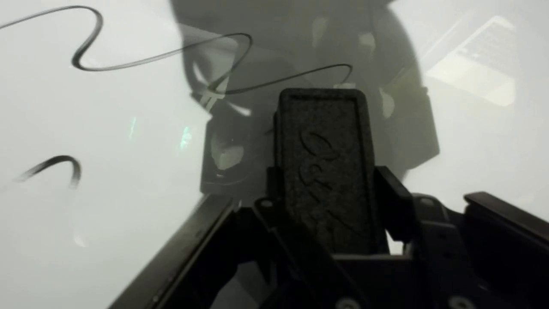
Q1. Tell me the distance from the camera to the dark grey-black block. Answer in a sentence.
A1. It's 6 inches away.

Q2. Along the viewing direction, how far away is point (103,261)? Tell me briefly.
A2. Maybe 6 inches.

Q3. Camera distance of point (350,19)? Tell me briefly.
A3. Looks like 10 inches.

